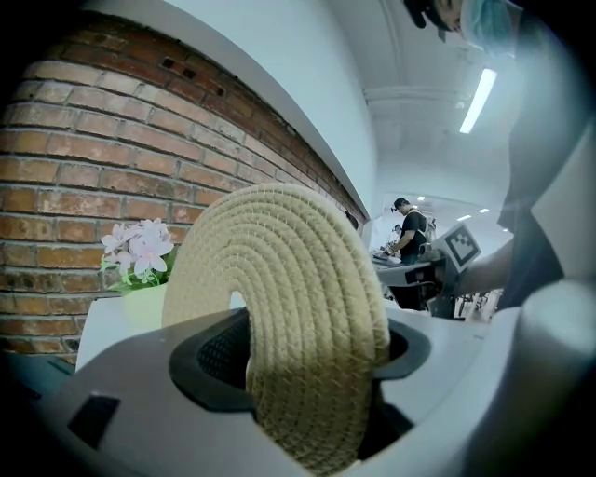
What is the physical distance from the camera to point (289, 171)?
0.66m

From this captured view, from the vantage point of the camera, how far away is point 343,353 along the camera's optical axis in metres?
0.07

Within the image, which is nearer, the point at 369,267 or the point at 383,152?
the point at 369,267

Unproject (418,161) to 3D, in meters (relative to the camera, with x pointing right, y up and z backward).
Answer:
(2.475, 1.600, -2.226)

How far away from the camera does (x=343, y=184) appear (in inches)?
47.55

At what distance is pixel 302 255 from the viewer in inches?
3.40

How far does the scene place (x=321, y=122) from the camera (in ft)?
1.85

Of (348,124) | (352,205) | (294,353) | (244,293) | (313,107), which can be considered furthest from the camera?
(352,205)

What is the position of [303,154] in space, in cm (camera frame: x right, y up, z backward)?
(1.5, 47.0, -72.4)

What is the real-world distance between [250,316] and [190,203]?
0.40 m

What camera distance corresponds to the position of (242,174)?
1.510 feet

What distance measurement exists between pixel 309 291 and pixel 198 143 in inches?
19.05

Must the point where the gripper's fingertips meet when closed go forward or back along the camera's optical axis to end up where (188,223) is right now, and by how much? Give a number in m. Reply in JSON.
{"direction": "forward", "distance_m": 0.231}

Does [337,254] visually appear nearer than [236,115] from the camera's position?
Yes

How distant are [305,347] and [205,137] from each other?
0.53 m

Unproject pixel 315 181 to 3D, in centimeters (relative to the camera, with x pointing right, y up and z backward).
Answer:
(9.7, 37.2, -88.4)

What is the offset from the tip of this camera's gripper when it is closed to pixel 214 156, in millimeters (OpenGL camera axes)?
(-273, 304, -251)

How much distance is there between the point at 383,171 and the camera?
8.690ft

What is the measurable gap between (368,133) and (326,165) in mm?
1302

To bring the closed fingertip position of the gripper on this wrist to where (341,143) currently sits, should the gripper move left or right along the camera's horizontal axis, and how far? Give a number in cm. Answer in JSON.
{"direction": "right", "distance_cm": 25.8}

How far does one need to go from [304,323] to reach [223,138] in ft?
1.75

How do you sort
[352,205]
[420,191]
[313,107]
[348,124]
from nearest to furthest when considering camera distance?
[313,107]
[348,124]
[352,205]
[420,191]

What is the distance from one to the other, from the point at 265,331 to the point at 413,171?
3.55 m

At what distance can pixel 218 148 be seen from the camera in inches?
14.32

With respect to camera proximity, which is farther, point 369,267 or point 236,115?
point 236,115

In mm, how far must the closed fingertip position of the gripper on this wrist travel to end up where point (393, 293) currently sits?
178

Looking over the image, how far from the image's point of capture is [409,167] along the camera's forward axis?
2348 millimetres
